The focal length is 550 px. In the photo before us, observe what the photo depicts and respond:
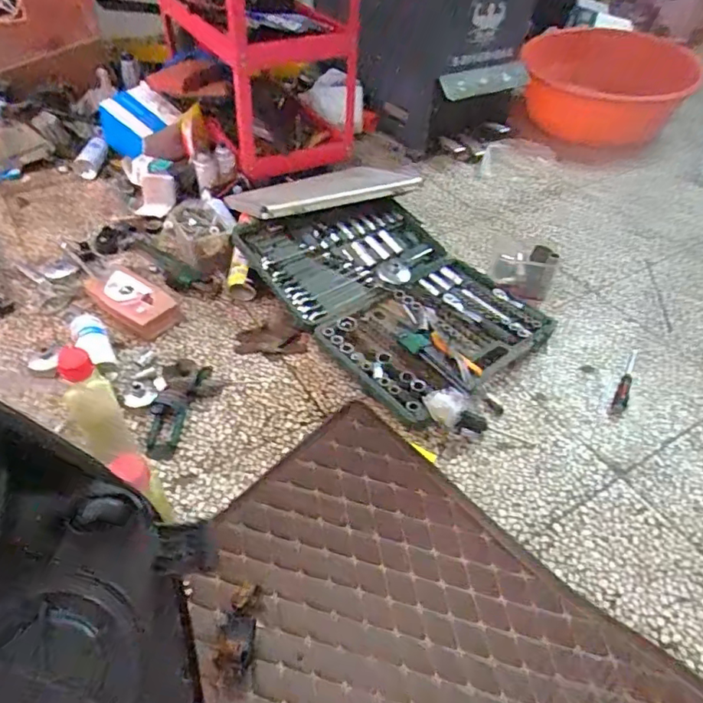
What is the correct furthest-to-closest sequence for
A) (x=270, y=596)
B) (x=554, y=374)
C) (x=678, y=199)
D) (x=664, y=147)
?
1. (x=664, y=147)
2. (x=678, y=199)
3. (x=554, y=374)
4. (x=270, y=596)

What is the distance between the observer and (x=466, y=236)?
153.7 cm

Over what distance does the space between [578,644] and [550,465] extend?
1.018ft

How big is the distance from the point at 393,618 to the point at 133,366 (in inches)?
27.67

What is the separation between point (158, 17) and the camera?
5.243 ft

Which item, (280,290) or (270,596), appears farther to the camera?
(280,290)

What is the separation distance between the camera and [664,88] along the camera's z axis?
178.2 cm

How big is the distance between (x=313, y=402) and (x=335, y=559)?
33.3 centimetres

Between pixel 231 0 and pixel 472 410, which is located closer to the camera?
pixel 472 410

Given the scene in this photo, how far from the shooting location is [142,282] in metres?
1.214

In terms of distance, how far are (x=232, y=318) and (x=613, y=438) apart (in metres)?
0.828

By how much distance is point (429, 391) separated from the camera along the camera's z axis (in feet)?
3.398

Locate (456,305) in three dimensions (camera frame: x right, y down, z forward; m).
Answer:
(0.242, -0.105, 1.251)

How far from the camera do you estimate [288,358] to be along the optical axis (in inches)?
45.48

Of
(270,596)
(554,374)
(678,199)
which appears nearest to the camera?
(270,596)

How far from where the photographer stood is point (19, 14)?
1.599m

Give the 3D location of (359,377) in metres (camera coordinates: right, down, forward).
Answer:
(0.016, 0.052, 1.079)

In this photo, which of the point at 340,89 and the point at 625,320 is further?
the point at 340,89

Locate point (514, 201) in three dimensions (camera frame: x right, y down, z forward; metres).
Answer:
(0.498, -0.458, 1.659)

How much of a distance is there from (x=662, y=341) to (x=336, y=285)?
0.750m

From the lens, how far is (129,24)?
5.458ft

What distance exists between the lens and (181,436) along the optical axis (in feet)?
3.309

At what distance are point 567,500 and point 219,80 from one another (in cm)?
138.0
